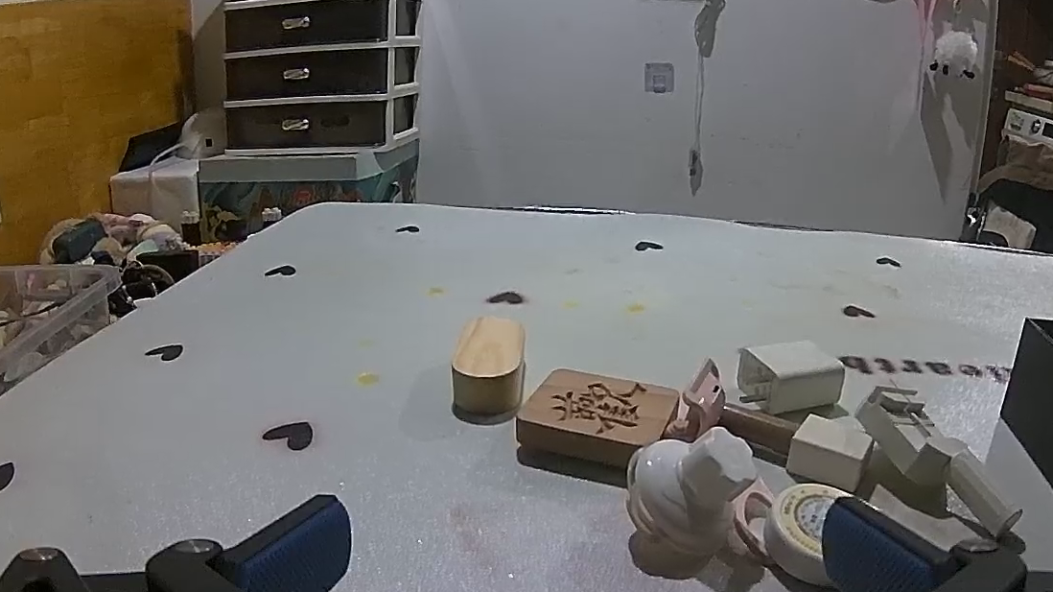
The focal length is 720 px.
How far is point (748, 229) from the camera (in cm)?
77.0
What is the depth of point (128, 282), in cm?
86.9
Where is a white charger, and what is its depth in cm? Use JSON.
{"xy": [790, 377], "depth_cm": 40.1}
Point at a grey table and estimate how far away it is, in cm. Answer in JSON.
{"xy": [205, 404], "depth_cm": 38.4}
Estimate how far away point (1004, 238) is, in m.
1.238
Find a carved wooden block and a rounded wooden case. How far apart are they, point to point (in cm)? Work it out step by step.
Carved wooden block: at (596, 415), depth ≈ 36.3 cm
Rounded wooden case: at (488, 370), depth ≈ 39.6 cm
Difference in the image plane ≈ 6.3 cm
Depth difference = 39.6 − 36.3 = 3.3 cm
Distance = √(difference in the image plane² + depth difference²) = √(6.3² + 3.3²) = 7.1 cm
